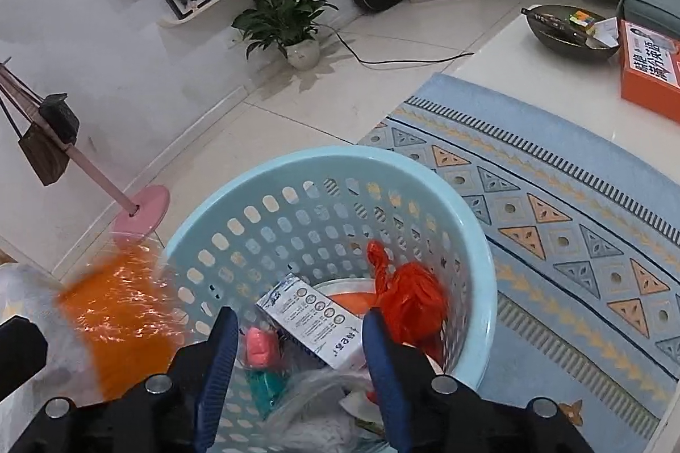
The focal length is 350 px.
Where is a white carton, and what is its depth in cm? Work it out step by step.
Pixel: (295, 307)
Endpoints: (301, 345), (333, 301)
Span in pixels = sqrt((333 - 301)^2 + (345 - 301)^2) = 54 px
Physical span ≈ 5.3 cm
Depth = focal length * physical span / span in pixels = 350 * 5.3 / 54 = 34.4 cm
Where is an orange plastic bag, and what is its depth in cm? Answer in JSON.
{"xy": [412, 300], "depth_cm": 29.6}
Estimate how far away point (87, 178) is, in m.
1.469
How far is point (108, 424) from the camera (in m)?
0.063
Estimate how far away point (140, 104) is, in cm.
147.5
